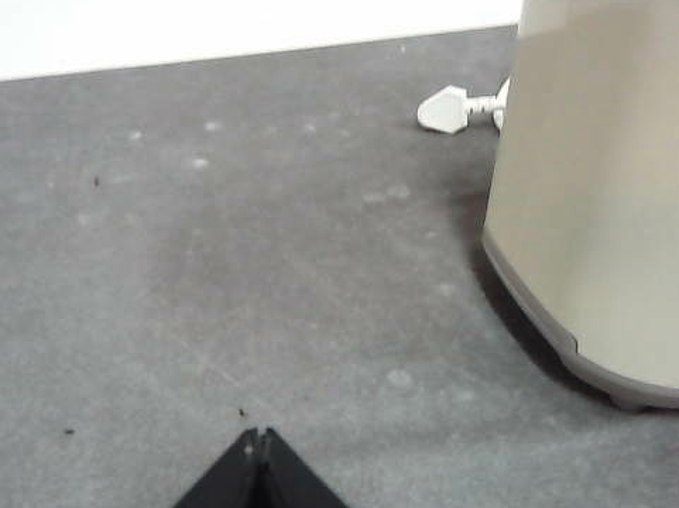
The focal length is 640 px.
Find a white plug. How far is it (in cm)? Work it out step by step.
Pixel: (443, 113)
Edge pixels: (461, 89), (465, 127)
Size in pixels = √((465 - 461)² + (127 - 89)²) = 38 px
Real size ≈ 2.8 cm
Distance = focal length × real size / size in pixels = 640 × 2.8 / 38 = 47.2 cm
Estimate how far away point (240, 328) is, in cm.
31.8
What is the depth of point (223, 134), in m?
0.511
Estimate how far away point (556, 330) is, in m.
0.262
